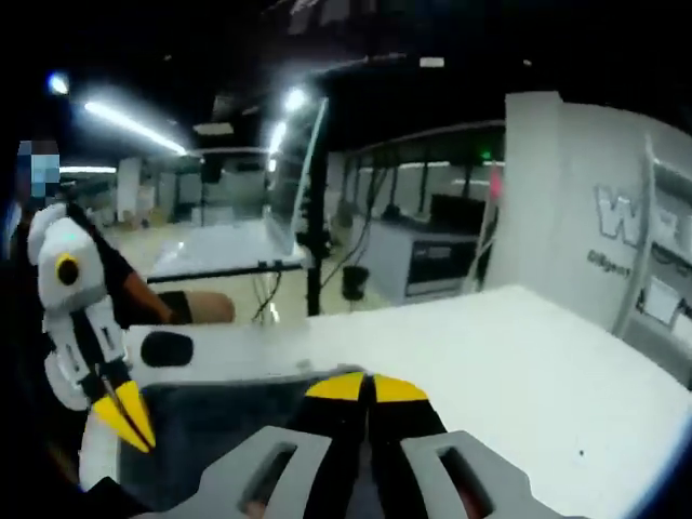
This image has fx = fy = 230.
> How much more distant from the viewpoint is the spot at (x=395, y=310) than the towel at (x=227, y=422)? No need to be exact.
around 12 inches
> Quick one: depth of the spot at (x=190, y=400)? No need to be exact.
around 7 inches
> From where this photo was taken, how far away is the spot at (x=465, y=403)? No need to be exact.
around 10 inches
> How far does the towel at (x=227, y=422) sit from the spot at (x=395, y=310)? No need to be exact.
around 15 inches
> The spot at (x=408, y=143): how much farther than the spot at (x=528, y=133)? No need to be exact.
around 95 inches
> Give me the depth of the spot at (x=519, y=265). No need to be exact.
around 78 inches
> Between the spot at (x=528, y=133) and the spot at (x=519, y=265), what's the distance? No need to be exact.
around 56 inches
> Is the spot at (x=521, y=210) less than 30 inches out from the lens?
no
